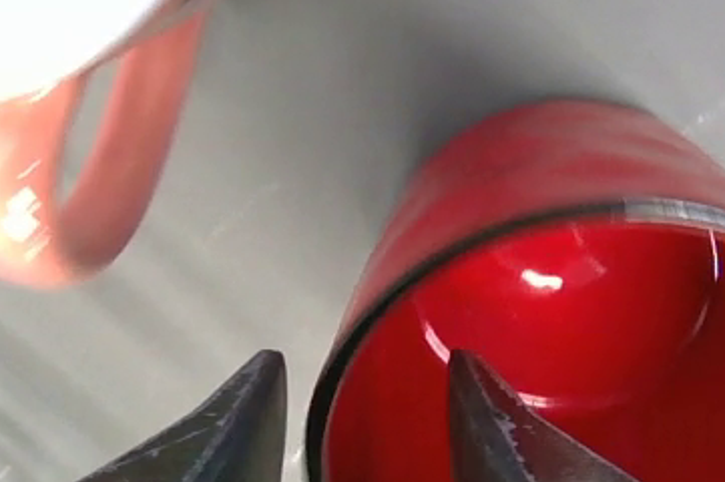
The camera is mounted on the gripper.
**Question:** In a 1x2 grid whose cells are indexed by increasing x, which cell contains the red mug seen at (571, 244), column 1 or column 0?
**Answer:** column 1

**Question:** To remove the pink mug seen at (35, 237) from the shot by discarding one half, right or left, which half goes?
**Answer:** left

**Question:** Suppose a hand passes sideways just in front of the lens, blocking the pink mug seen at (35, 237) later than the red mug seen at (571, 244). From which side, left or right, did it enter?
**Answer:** right

